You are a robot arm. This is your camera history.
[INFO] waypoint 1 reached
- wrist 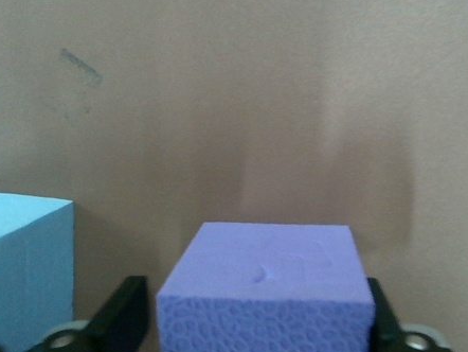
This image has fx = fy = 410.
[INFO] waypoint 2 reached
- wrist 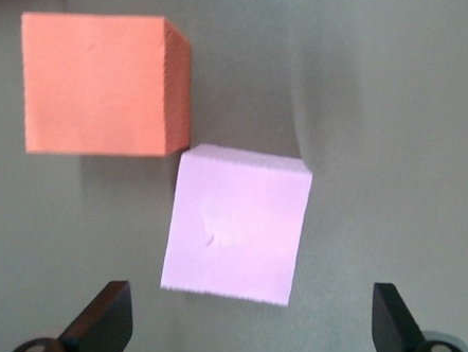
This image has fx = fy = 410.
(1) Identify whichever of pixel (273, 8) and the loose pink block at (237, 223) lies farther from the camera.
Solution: pixel (273, 8)
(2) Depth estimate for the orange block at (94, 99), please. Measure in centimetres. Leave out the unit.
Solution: 18.4
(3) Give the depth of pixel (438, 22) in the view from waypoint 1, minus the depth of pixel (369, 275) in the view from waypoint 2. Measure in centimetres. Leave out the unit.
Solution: -10.5
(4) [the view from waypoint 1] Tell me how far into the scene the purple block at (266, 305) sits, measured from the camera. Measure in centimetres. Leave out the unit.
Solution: 11.6
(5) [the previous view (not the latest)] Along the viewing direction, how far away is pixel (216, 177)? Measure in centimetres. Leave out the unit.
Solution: 17.0
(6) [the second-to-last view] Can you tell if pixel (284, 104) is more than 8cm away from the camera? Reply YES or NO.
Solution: YES
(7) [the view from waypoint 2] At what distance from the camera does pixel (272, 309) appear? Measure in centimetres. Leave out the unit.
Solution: 25.6
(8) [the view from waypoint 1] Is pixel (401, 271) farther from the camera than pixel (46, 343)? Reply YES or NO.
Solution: YES
